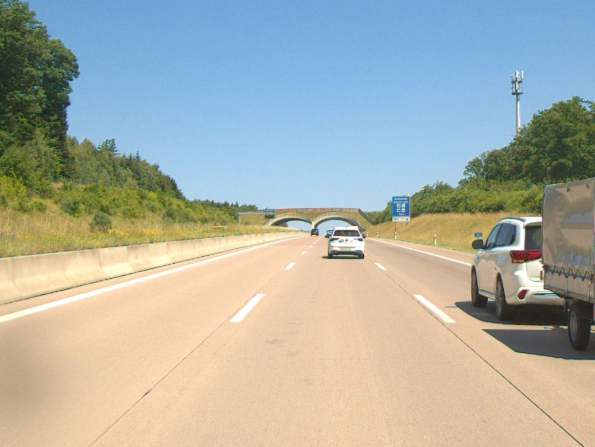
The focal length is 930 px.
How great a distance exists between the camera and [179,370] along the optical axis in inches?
385

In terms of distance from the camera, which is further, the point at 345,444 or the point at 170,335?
the point at 170,335

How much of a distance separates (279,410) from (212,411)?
55 centimetres

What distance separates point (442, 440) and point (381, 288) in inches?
621

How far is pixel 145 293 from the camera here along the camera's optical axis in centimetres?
2038

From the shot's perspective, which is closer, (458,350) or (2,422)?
(2,422)

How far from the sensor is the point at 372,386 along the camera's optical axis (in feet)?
29.0

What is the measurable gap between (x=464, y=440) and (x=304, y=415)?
141cm

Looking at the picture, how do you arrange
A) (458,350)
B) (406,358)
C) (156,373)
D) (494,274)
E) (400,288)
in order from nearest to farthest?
(156,373) < (406,358) < (458,350) < (494,274) < (400,288)

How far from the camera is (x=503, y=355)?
1093 cm

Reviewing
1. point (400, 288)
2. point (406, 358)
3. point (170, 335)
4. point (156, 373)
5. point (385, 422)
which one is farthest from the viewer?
point (400, 288)

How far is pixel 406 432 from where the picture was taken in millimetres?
6807

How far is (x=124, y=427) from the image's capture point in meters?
7.06

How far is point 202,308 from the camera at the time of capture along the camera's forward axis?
55.9 feet

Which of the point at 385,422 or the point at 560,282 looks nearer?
the point at 385,422

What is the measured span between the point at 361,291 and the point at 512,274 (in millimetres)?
7035

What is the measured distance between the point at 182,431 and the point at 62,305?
1121 centimetres

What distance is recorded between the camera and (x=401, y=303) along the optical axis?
1816 cm

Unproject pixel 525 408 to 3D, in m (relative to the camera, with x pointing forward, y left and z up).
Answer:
(7.73, -1.93, -1.49)

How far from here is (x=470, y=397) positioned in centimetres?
806

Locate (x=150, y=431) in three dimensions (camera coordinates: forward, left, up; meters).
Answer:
(6.91, 1.08, -1.46)

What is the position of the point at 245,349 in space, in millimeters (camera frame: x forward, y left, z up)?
(11386, 634, -1463)

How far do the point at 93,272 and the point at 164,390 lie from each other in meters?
16.5
